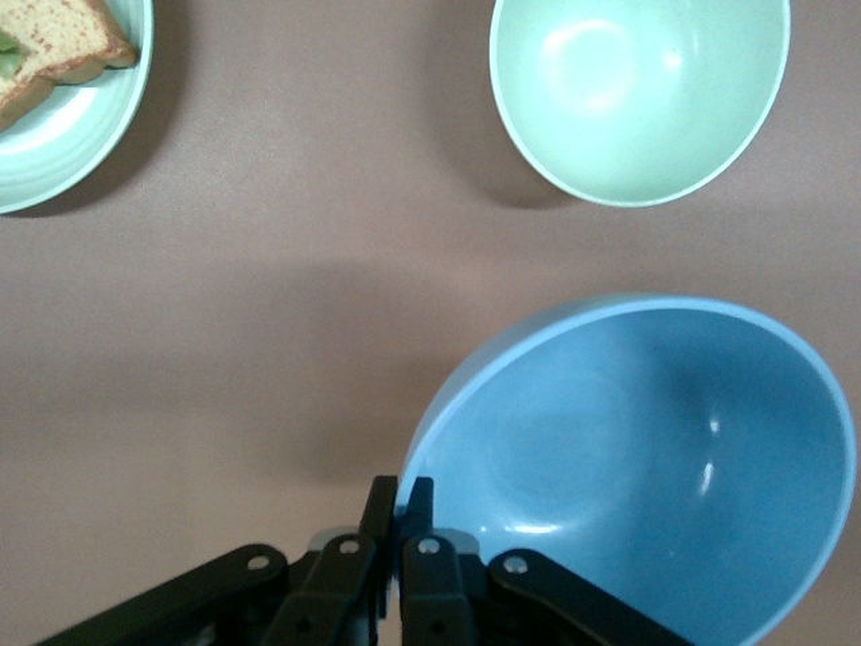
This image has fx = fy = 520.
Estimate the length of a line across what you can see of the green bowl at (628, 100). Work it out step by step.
Real size ~ 12.8 cm
Edges: (497, 103), (772, 103)
Size in the image = 772 - 497 = 275 px
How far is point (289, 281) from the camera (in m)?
0.297
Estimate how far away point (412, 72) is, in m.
0.275
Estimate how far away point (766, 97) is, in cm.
23.9
